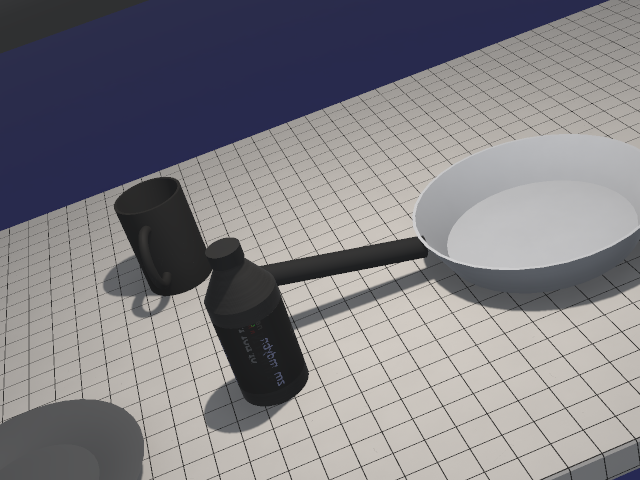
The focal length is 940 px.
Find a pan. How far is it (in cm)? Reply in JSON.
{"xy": [514, 217], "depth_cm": 96.2}
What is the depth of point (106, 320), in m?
1.019
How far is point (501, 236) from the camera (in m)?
0.940
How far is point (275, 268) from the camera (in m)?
0.880
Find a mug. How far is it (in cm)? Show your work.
Pixel: (163, 235)
Opposite edges: (141, 182), (188, 290)
Size in the image = √((188 − 141)² + (290 − 182)²) = 118 px
Real size ≈ 13.0 cm
Depth = focal length × real size / size in the image = 940 × 13.0 / 118 = 103.6 cm
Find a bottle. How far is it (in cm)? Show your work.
Pixel: (253, 326)
Opposite edges: (219, 240), (283, 401)
Size in the image = √((283 − 219)² + (401 − 240)²) = 173 px
Real size ≈ 15.6 cm
Depth = focal length × real size / size in the image = 940 × 15.6 / 173 = 84.8 cm
